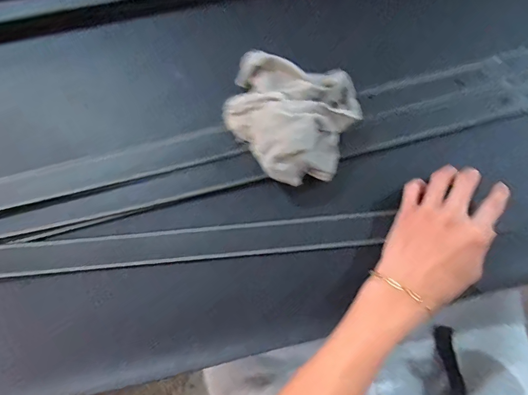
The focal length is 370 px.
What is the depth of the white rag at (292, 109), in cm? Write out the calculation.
Endpoints: (238, 71), (362, 118)
Actual span ≈ 13.1 cm
Span in the image = √((362 − 238)² + (118 − 71)²) = 133 px
Depth = focal length × actual span ÷ span in the image = 370 × 13.1 ÷ 133 = 36.4 cm
